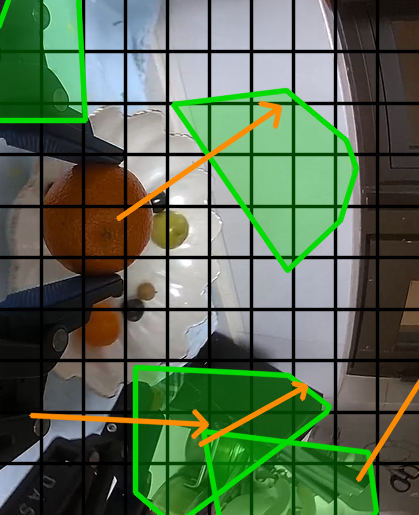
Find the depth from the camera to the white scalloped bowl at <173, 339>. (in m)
0.354
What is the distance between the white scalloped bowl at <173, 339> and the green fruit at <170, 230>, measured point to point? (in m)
0.134
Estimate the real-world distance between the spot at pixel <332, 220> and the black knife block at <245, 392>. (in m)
0.271
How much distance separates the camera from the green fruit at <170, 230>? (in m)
0.345
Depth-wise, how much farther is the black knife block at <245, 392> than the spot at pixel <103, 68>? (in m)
0.140
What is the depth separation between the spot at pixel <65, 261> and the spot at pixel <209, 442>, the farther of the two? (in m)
0.354
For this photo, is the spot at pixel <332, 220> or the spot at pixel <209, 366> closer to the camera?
spot at pixel <332, 220>
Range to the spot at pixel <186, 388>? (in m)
0.444
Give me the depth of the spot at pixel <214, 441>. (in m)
0.463
